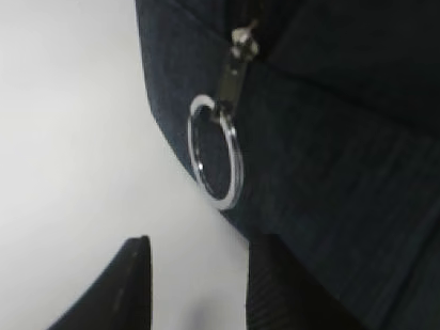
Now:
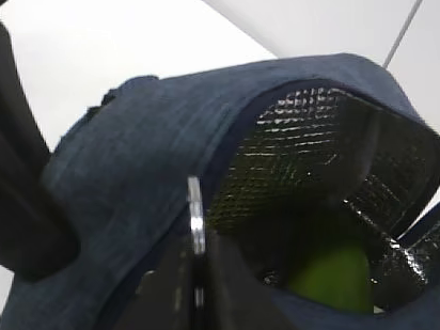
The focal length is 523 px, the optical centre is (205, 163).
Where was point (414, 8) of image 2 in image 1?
out of view
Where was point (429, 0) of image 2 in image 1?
out of view
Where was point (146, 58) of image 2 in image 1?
out of view
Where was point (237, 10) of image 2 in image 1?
out of view
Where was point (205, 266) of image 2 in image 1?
on the gripper
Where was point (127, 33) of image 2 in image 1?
out of view
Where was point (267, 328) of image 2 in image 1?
on the gripper
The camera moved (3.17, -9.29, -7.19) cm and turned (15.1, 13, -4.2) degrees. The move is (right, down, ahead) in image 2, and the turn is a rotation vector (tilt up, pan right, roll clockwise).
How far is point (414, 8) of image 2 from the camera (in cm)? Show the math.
Same point in image 1: out of view, so can't triangulate
Depth ≈ 57.1 cm
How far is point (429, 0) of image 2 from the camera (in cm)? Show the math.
Same point in image 1: out of view, so can't triangulate
Depth ≈ 55.5 cm
